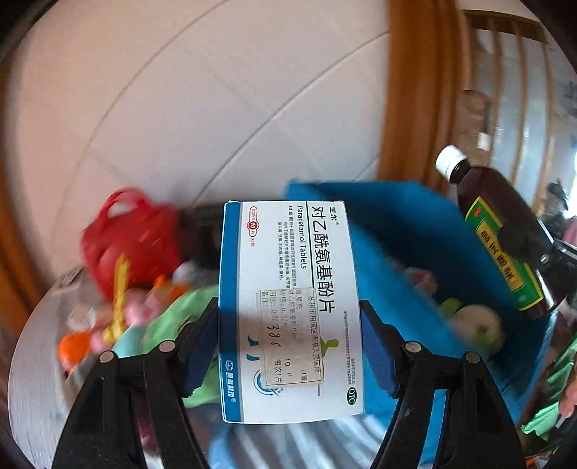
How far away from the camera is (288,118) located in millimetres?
651

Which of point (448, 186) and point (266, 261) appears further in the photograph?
point (448, 186)

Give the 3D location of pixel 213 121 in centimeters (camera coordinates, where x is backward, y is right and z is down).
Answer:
(-56.7, -21.5, -33.0)

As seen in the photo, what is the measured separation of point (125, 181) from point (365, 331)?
70.7cm

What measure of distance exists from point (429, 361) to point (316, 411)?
56 mm

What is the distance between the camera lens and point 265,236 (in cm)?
11.5

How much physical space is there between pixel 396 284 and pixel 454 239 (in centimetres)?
39.3

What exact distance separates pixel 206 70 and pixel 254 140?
0.900 ft

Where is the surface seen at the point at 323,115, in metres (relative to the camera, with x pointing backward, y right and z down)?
(-0.687, 0.118, -0.409)

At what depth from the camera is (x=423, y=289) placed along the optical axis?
0.46 m

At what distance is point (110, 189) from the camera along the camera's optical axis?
50.9 cm

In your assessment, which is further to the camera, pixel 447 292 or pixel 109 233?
pixel 447 292

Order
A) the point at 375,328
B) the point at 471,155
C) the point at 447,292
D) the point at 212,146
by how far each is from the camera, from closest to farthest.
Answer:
1. the point at 375,328
2. the point at 447,292
3. the point at 212,146
4. the point at 471,155

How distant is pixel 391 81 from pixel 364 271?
2.460 ft

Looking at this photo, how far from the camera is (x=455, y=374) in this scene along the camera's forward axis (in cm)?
5.5

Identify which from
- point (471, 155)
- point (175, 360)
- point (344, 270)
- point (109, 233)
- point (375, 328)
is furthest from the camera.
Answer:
point (471, 155)

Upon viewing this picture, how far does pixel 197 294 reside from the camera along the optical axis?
0.37 m

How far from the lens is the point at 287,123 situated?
25.90 inches

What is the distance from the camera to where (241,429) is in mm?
271

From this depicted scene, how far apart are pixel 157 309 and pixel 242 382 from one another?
362mm

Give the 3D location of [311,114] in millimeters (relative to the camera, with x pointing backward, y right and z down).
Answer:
(-672, 75, -400)

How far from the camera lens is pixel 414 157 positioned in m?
0.77

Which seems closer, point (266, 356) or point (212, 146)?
point (266, 356)
